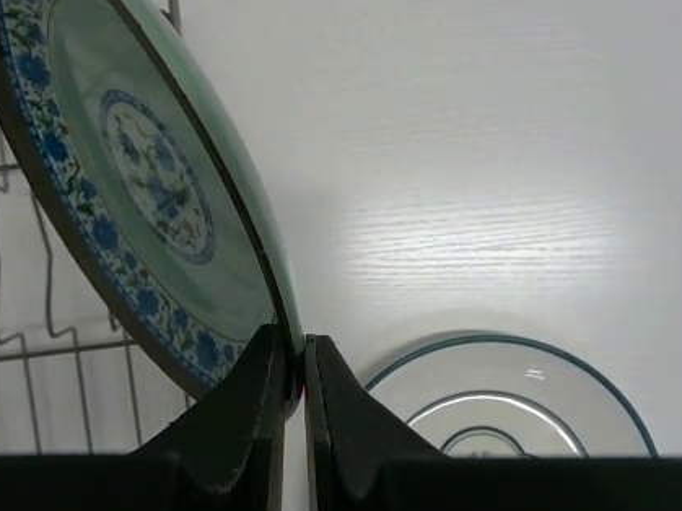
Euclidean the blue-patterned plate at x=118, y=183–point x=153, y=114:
4 centimetres
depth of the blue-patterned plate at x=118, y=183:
20 centimetres
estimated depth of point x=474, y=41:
39 centimetres
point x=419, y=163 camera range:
38 centimetres
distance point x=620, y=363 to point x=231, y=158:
34 centimetres
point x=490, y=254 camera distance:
39 centimetres
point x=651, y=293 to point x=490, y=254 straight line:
10 centimetres
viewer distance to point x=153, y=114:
17 centimetres
